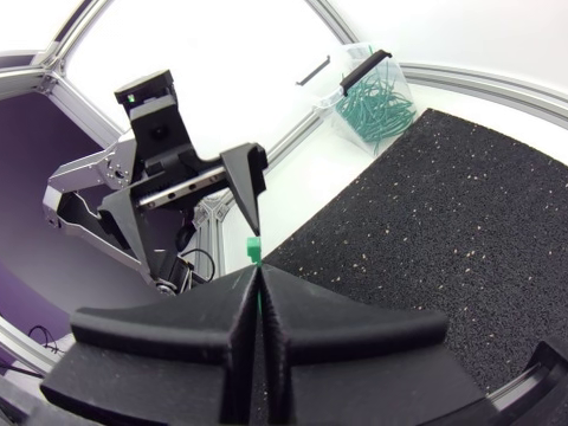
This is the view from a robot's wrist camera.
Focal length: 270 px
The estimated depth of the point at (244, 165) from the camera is 204 millimetres.
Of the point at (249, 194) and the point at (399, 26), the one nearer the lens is the point at (249, 194).
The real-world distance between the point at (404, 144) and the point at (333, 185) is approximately 175 millimetres.
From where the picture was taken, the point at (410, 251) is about 331 millimetres away.
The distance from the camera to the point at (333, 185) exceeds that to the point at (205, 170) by 338 millimetres.
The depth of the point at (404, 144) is 459 millimetres.
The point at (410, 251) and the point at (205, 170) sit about 275 millimetres from each other.
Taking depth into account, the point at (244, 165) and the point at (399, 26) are 577 millimetres apart.
